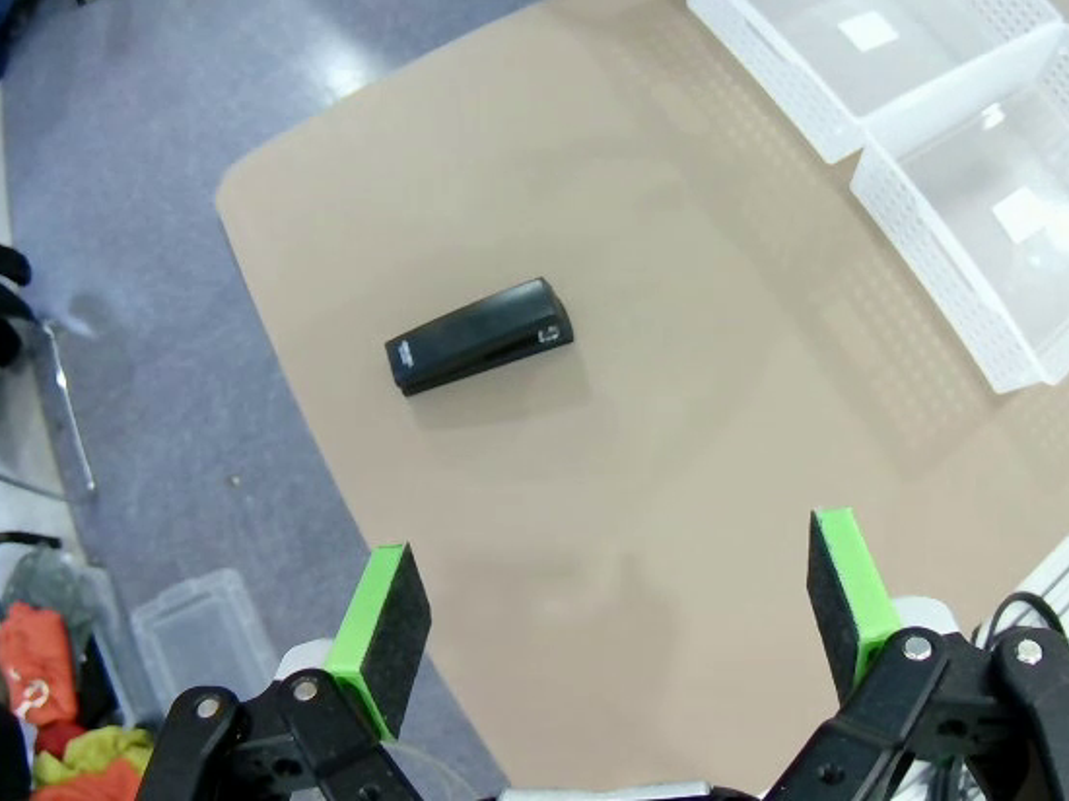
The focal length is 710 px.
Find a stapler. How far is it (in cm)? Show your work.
Location: (481, 335)
Endpoints: (391, 364), (564, 307)
Size in pixels = √((564 − 391)² + (364 − 307)²) = 182 px
Physical size ≈ 11.5 cm
Depth = focal length × physical size ÷ size in pixels = 710 × 11.5 ÷ 182 = 44.9 cm
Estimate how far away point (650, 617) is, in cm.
41.6
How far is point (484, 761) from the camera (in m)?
1.165
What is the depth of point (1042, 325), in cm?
45.7
